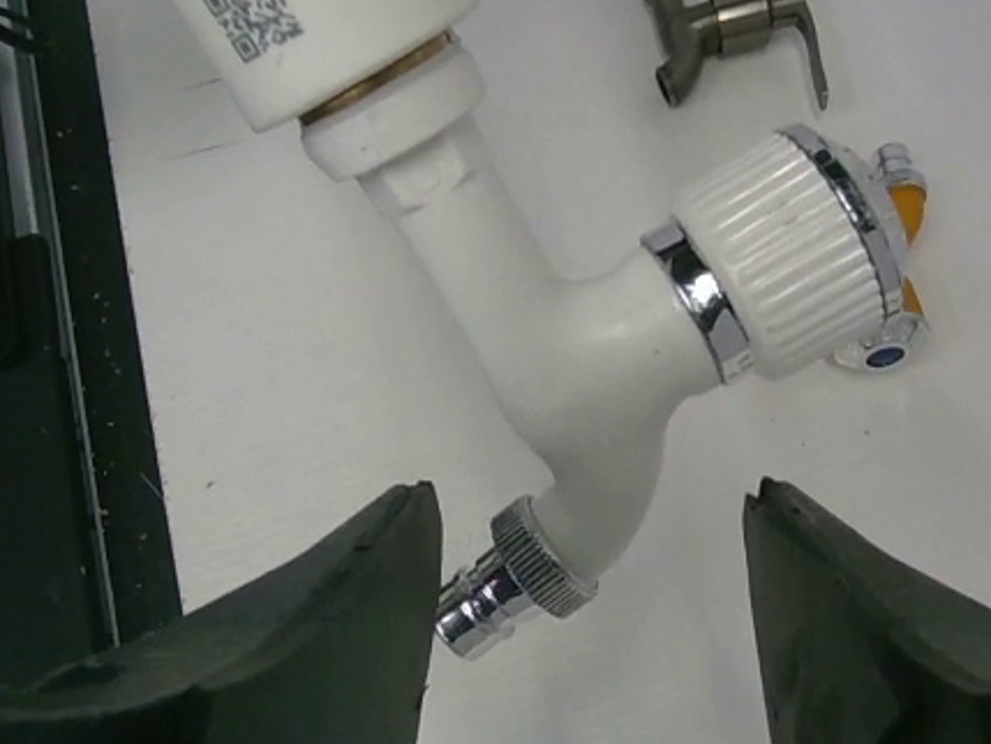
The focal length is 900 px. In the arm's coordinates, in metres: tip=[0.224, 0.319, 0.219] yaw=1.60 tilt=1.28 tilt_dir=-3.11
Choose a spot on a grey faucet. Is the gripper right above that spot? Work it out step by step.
Grey faucet: pixel (740, 17)
Going straight down, the gripper lands at: (610, 657)
Offset right in the image ≈ 0.063 m
Offset up in the image ≈ 0.286 m
Image right, in the arm's axes = (cos(yaw), sin(yaw)) = (cos(1.60), sin(1.60)) = (-0.029, 1.000)
Image up, in the arm's axes = (-sin(yaw), cos(yaw)) = (-1.000, -0.029)
Move = offset right × image right + offset up × image up = 0.063 × (-0.029, 1.000) + 0.286 × (-1.000, -0.029) = (-0.288, 0.055) m
Target = tip + move = (0.224, 0.319) + (-0.288, 0.055) = (-0.064, 0.374) m
Distance to move = √((-0.288)² + 0.055²) = 0.293 m
Lined up (within 0.02 m)? 0.293 ≥ 0.02, so no
